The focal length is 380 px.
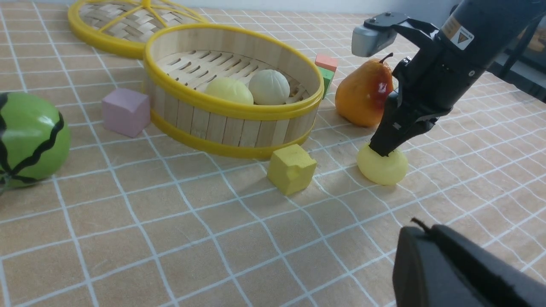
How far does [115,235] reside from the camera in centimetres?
30.8

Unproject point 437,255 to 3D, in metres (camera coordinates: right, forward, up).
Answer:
(0.041, 0.097, -0.024)

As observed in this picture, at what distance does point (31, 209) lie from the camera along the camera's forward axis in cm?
30.8

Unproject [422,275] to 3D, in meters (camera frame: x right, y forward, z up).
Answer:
(0.034, 0.090, -0.027)

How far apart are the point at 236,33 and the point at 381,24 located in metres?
0.266

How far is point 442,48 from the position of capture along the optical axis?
35.2 centimetres

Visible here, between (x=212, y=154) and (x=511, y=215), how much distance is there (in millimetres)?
369

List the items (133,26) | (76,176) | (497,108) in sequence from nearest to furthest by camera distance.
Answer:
(76,176) → (133,26) → (497,108)

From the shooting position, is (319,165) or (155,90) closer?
(155,90)

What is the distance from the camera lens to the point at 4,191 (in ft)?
1.026

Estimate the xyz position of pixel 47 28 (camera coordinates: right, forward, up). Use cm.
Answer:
(-33.3, 56.4, 18.9)

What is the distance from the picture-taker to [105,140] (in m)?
0.395

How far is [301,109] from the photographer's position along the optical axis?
43.4cm

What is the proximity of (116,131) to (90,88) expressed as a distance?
0.095m

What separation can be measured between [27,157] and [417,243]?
29.2 cm

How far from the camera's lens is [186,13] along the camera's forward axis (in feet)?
2.183

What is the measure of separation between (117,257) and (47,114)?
12.5 centimetres

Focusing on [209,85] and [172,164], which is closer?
[172,164]

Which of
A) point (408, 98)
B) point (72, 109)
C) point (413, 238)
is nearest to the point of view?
point (413, 238)

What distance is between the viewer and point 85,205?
324 mm

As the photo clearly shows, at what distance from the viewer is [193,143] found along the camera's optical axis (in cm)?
42.0

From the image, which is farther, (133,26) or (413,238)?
(133,26)
